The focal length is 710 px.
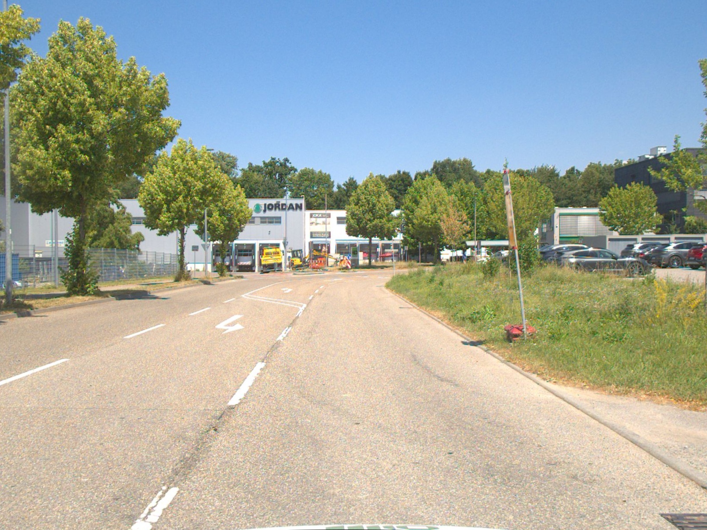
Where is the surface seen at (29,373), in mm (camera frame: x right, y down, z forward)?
(-4272, 1368, 9373)

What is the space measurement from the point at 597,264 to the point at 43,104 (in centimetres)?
2020

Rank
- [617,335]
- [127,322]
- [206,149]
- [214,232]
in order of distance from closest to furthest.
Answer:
[617,335] < [127,322] < [206,149] < [214,232]

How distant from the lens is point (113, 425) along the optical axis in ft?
21.3

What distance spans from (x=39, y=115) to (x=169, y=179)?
16262 millimetres

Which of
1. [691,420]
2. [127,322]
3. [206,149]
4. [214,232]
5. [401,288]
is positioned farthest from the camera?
[214,232]

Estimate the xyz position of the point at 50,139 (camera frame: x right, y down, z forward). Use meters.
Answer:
(-9.32, -3.67, 21.83)

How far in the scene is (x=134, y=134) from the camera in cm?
2352

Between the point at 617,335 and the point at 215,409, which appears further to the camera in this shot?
the point at 617,335

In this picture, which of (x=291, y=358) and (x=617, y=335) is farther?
(x=617, y=335)

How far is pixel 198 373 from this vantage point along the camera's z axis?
9515 mm

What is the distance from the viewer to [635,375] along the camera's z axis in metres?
8.52

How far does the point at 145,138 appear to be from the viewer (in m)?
24.5

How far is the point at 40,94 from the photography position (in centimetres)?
2256

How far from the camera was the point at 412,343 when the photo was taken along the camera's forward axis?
1349 cm

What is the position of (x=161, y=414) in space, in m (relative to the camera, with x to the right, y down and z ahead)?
(-1.88, 1.41, 6.99)

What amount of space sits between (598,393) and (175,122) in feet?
63.5

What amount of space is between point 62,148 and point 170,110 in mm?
4540

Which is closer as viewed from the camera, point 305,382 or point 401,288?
point 305,382

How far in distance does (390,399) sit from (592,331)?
6.00m

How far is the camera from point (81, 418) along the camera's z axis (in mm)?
6856

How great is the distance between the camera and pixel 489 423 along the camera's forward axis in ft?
22.4

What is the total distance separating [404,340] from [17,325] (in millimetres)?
8789
